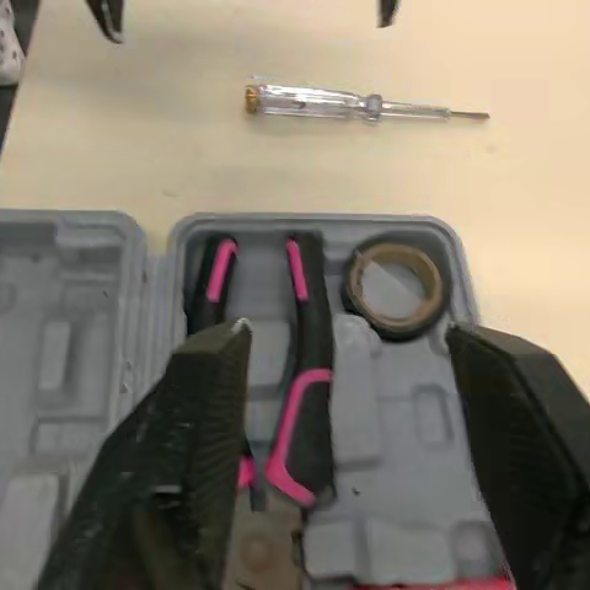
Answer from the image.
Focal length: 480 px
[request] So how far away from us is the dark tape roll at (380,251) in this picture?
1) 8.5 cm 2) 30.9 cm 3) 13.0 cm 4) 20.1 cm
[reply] 4
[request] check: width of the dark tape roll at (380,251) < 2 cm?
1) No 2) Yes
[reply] 1
